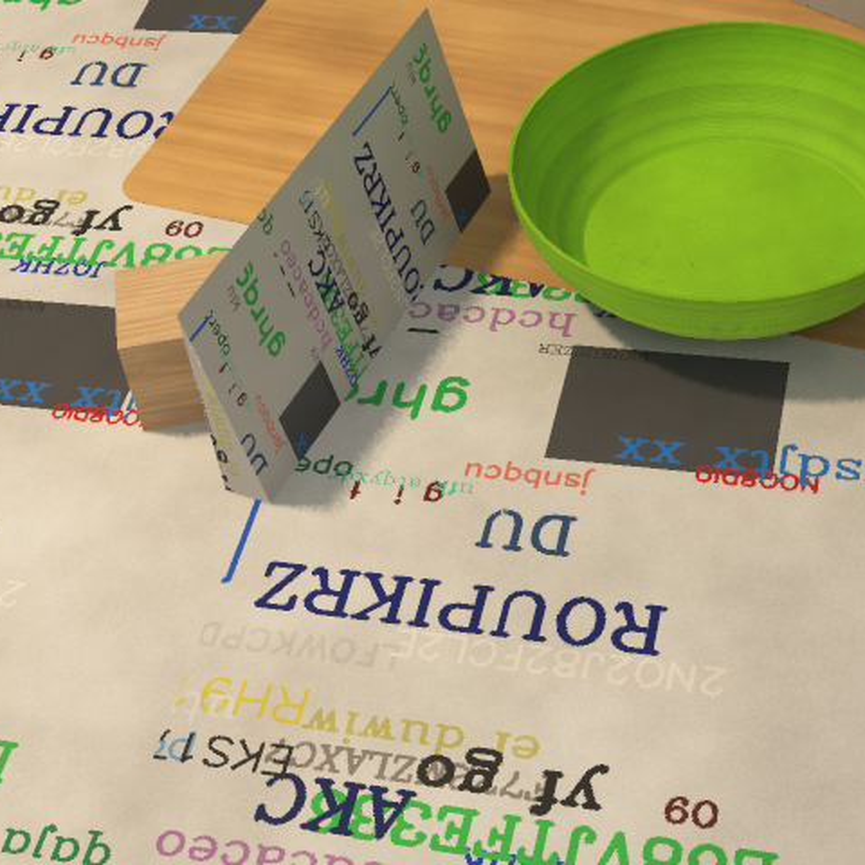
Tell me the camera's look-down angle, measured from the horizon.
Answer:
46 deg
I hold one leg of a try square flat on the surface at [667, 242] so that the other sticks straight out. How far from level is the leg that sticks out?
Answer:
90 deg
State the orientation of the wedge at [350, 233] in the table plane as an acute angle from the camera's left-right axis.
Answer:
63 deg
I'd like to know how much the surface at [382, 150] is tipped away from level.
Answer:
78 deg
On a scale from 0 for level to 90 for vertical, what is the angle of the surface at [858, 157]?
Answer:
42 deg
